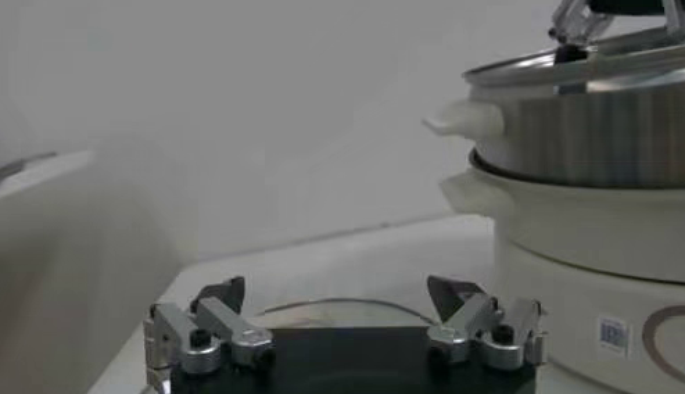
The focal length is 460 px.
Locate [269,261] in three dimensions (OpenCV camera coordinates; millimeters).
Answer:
(-108, 94, 672)

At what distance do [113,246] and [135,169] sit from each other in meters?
0.14

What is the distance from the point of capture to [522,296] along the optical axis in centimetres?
35.9

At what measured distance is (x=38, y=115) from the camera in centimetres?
67.8

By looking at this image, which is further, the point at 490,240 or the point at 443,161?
the point at 443,161

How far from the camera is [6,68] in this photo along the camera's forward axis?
661mm

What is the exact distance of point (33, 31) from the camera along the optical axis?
0.65 m

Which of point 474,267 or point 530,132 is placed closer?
point 530,132

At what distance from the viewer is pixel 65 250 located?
734 mm

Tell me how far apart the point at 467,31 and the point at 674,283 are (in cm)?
47.1

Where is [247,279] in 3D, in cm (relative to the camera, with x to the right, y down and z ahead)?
(-13.1, 11.2, 62.2)

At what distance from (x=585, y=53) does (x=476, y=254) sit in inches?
10.71

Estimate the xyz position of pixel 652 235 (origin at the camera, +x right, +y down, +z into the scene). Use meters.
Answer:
(0.170, 0.021, 0.264)

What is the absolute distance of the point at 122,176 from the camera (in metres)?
0.70

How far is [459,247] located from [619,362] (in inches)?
11.85

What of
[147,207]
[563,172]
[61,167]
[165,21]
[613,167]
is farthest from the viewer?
[147,207]

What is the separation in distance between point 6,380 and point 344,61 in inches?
32.56

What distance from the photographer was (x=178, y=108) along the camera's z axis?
0.68 metres

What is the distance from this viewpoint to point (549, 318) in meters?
0.33

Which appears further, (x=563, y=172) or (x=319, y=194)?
(x=319, y=194)

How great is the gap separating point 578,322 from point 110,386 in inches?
16.26

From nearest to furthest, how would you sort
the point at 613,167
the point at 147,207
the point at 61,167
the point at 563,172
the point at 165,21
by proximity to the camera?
the point at 613,167, the point at 563,172, the point at 61,167, the point at 165,21, the point at 147,207

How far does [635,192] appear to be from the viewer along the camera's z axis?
10.13 inches
